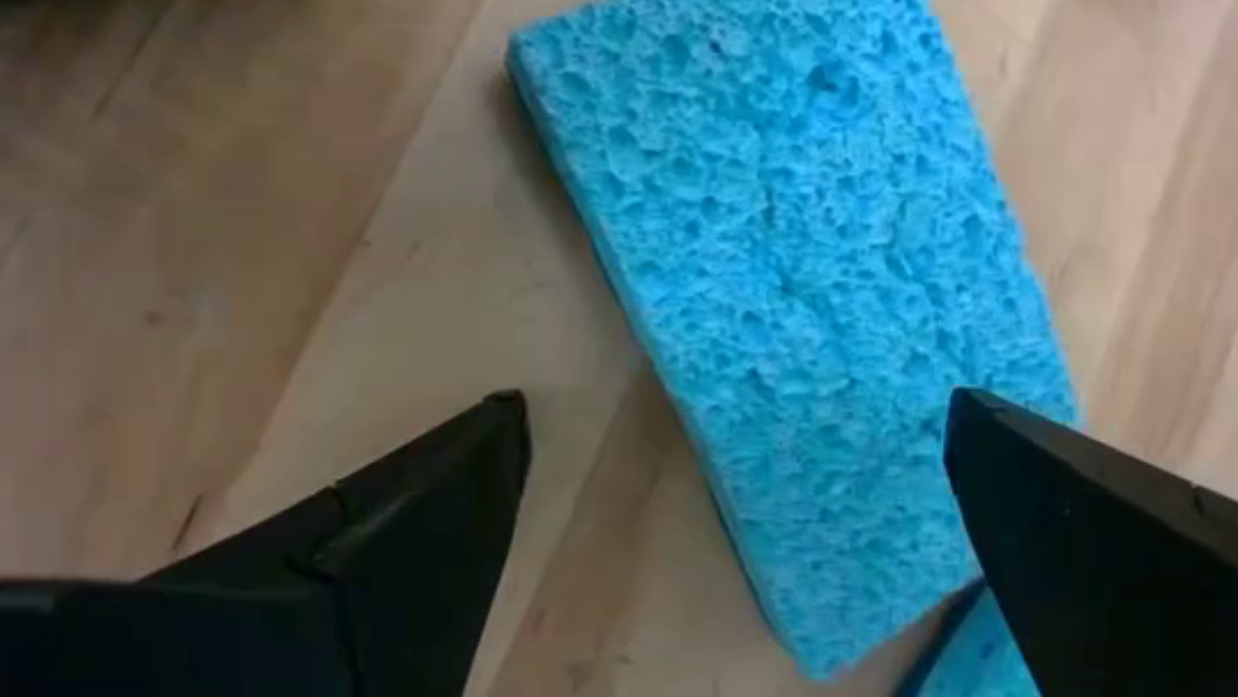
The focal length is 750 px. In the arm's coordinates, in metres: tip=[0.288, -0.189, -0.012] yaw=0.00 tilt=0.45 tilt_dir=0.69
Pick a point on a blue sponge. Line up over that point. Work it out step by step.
Blue sponge: at (804, 284)
Going straight down, the gripper lands at: (740, 419)
Gap right in the image ≈ 0.005 m
Gap up in the image ≈ 0.021 m
Image right, in the arm's axes = (cos(yaw), sin(yaw)) = (cos(0.00), sin(0.00)) = (1.000, 0.000)
Image up, in the arm's axes = (-sin(yaw), cos(yaw)) = (0.000, 1.000)
Move = gap right · image right + gap up · image up = 0.005 · (1.000, 0.000) + 0.021 · (0.000, 1.000) = (0.005, 0.021) m
Goal = tip + move = (0.288, -0.189) + (0.005, 0.021) = (0.293, -0.168) m
Distance to move = √(0.005² + 0.021²) = 0.022 m
Lined up to begin with (within 0.02 m)? 0.022 ≥ 0.02, so no
